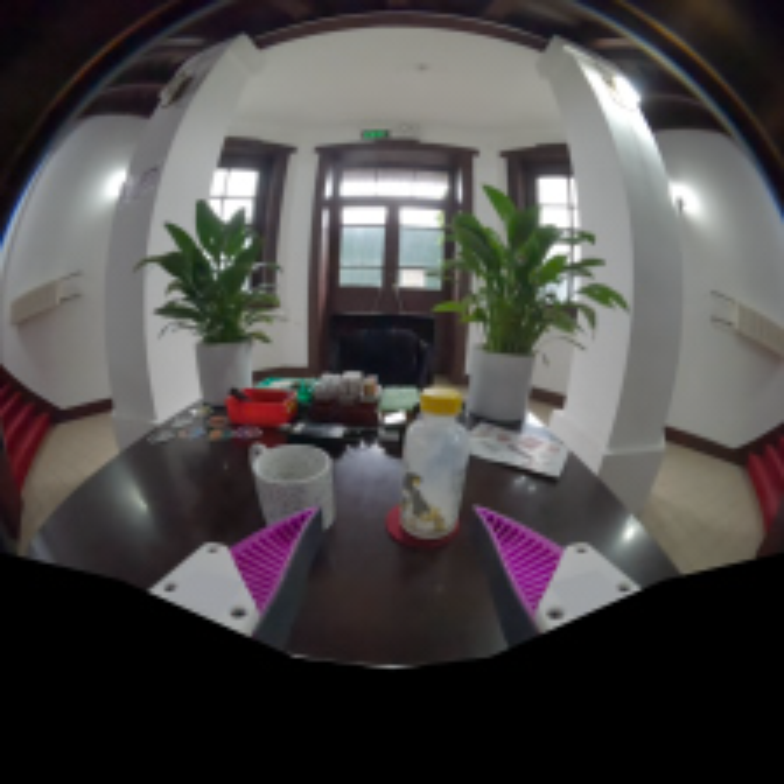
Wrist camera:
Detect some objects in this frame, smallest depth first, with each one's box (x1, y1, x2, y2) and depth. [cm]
bottle with yellow lid: [399, 388, 469, 539]; 28.0 cm
red coaster: [385, 508, 458, 550]; 33.5 cm
white mug: [248, 444, 336, 528]; 36.7 cm
magazine: [469, 424, 567, 476]; 53.3 cm
red plastic basket: [224, 388, 298, 427]; 57.4 cm
potted green plant: [136, 200, 280, 406]; 57.8 cm
potted green plant: [434, 186, 626, 424]; 64.0 cm
black chair: [329, 329, 434, 388]; 109.5 cm

